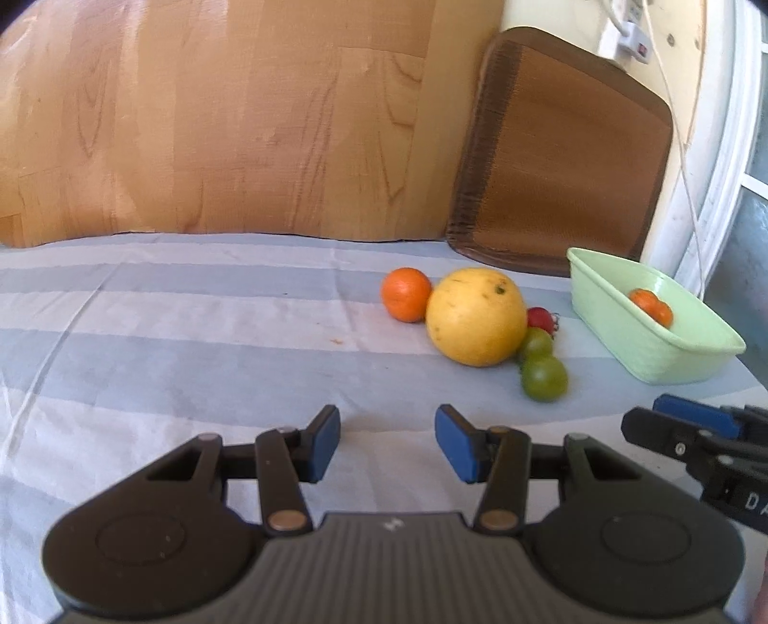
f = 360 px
A gripper closing on the yellow fruit at <475, 310> needs an opening of about 62 mm.
The pale green tray at <689, 352> and the orange fruit at <406, 289> are 223 mm apart.
Measured from the camera, the pale green tray at <689, 352> is 201 mm away.
